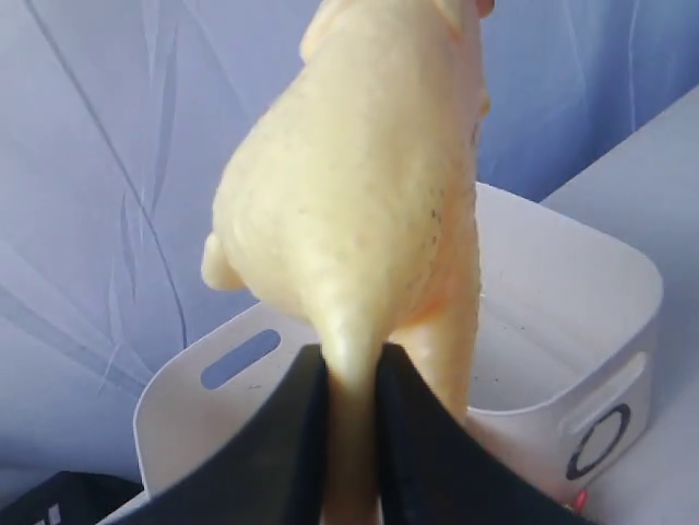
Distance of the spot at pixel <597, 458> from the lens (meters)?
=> 0.396
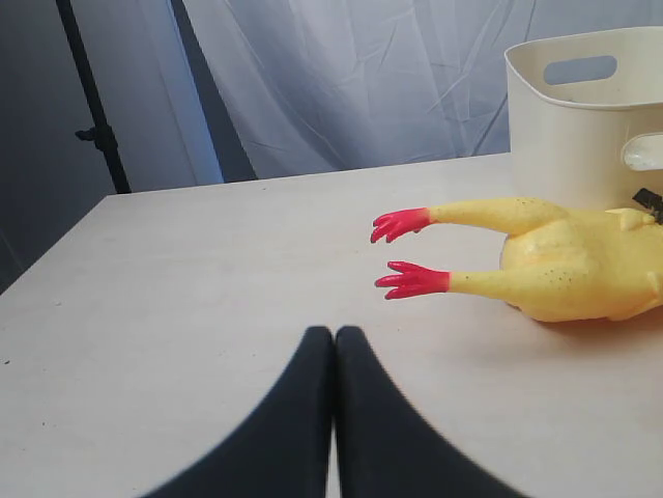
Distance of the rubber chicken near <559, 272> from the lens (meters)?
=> 0.335
